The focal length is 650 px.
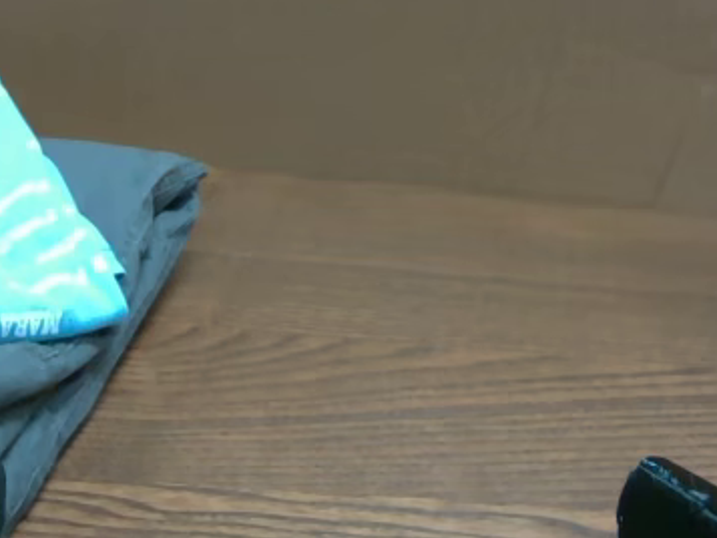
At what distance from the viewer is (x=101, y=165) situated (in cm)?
38.0

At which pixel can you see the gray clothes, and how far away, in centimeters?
(139,209), 35.8 centimeters

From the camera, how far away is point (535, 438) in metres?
0.361

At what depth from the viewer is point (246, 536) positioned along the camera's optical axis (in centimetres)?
27.9

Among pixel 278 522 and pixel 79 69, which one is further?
pixel 79 69

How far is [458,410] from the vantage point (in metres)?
0.370

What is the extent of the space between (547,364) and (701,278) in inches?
8.68

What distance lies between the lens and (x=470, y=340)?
42.9 cm

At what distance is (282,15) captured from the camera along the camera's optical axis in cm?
53.1

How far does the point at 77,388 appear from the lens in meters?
0.302

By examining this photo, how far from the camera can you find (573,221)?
0.614 meters

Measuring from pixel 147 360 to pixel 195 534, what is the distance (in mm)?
116

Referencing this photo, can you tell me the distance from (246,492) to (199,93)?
37.9cm

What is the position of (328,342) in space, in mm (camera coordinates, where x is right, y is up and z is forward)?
(-19, -45, 402)

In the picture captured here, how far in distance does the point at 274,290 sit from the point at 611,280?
0.890 ft

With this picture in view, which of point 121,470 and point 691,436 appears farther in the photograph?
point 691,436

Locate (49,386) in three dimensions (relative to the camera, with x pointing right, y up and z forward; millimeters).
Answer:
(-135, -51, 278)
